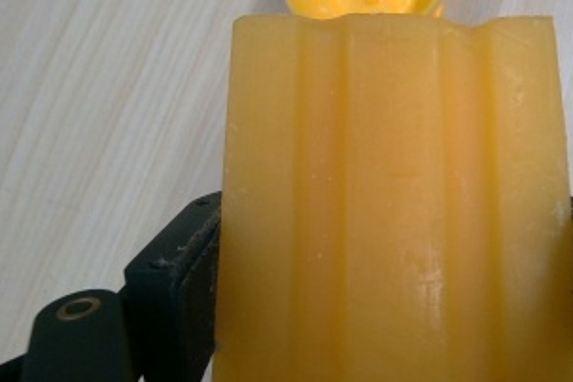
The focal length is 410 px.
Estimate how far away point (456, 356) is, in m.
0.073
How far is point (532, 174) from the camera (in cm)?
7.7
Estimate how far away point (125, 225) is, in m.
0.201
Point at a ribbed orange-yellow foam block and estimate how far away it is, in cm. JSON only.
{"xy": [396, 299], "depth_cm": 7.3}
